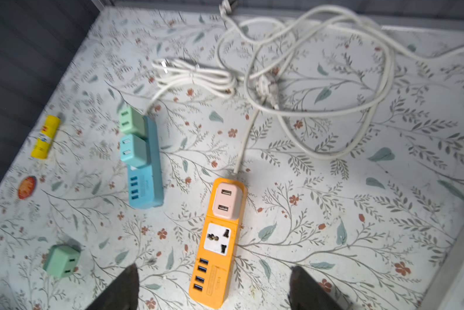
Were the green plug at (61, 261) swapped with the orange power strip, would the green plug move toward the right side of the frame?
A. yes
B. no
A

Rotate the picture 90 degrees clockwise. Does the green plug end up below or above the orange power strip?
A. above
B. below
A

